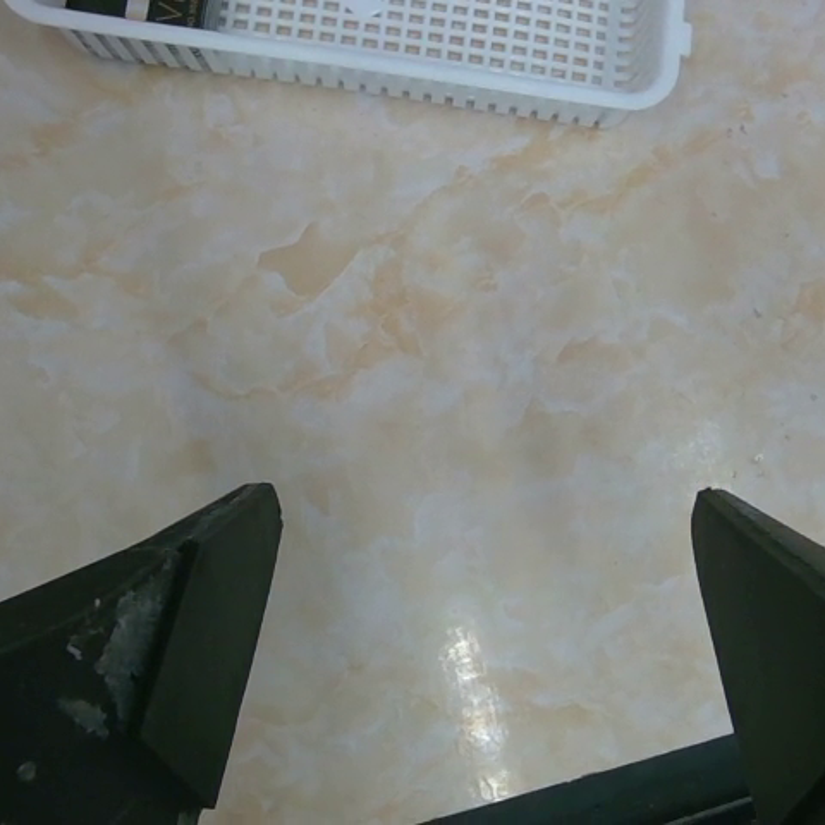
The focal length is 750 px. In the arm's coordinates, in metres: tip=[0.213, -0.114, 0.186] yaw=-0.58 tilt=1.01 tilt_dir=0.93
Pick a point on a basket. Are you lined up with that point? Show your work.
Basket: at (635, 54)
Spot straight below the gripper: (444, 512)
Offset right in the picture ≈ 0.083 m
Offset up in the picture ≈ 0.205 m
Picture right, in the arm's axes = (cos(yaw), sin(yaw)) = (cos(-0.58), sin(-0.58)) = (0.836, -0.548)
Picture up, in the arm's axes = (-sin(yaw), cos(yaw)) = (0.548, 0.836)
Move = offset right × picture right + offset up × picture up = 0.083 × (0.836, -0.548) + 0.205 × (0.548, 0.836) = (0.182, 0.126) m
Goal = tip + move = (0.213, -0.114) + (0.182, 0.126) = (0.395, 0.012) m
Distance to move = √(0.182² + 0.126²) = 0.221 m
Lined up (within 0.02 m)? 0.221 ≥ 0.02, so no
